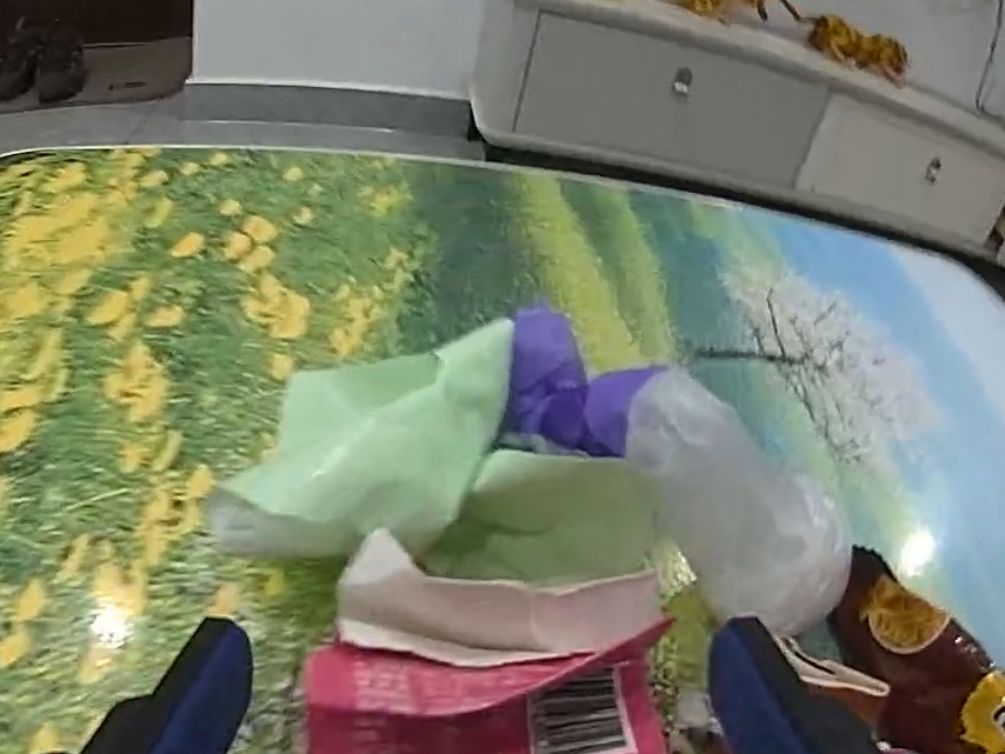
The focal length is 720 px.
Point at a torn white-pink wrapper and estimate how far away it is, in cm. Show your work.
Position in the image: (493, 609)
Edges: (337, 586), (648, 632)
Size in pixels = √((648 − 337)² + (632 − 586)²) = 314 px
Real size ≈ 5.9 cm
Depth = focal length × real size ÷ size in pixels = 720 × 5.9 ÷ 314 = 13.5 cm
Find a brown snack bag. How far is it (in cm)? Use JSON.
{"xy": [929, 662], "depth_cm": 13.6}
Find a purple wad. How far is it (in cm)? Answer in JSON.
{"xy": [564, 392], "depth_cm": 18.2}
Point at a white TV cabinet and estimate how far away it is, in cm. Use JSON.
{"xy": [787, 109], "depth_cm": 116.6}
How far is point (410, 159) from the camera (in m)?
0.32
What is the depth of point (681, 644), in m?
0.17
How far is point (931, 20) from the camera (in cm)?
125.6
